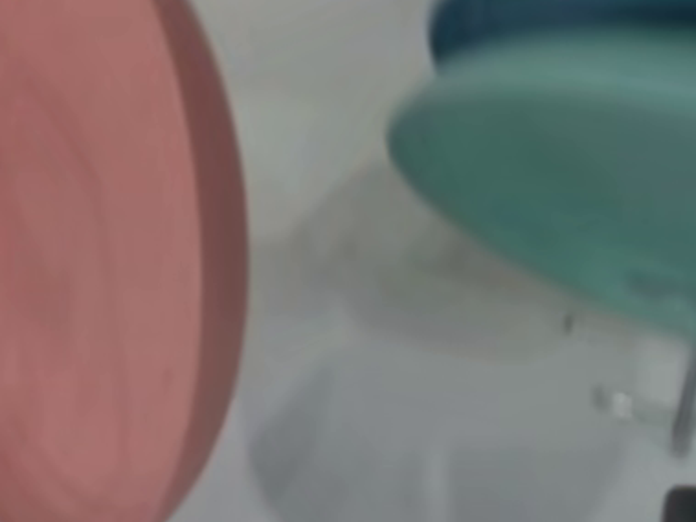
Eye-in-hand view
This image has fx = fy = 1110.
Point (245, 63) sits 61 cm from the camera.
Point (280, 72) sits 59 cm from the camera.
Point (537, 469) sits 43 cm from the camera.
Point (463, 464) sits 45 cm from the camera.
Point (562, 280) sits 38 cm from the camera.
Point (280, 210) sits 56 cm from the camera.
